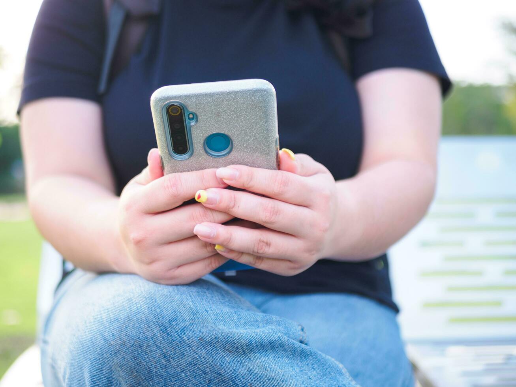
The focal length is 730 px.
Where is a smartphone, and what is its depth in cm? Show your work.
Position in the image: (217, 127)
Edge pixels: (152, 116), (277, 138)
Size in the image = sqrt((277 - 152)^2 + (138 - 116)^2) = 127 px
Physical size ≈ 7.8 cm
Depth = focal length * physical size / size in the image = 730 * 7.8 / 127 = 44.8 cm
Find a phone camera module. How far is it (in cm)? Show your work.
Position in the image: (177, 129)
Edge pixels: (173, 103), (181, 155)
Size in the image = sqrt((181 - 173)^2 + (155 - 103)^2) = 53 px
Physical size ≈ 3.2 cm
Depth = focal length * physical size / size in the image = 730 * 3.2 / 53 = 44.1 cm
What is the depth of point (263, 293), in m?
0.56
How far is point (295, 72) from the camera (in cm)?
59.2
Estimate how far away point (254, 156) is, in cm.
45.5
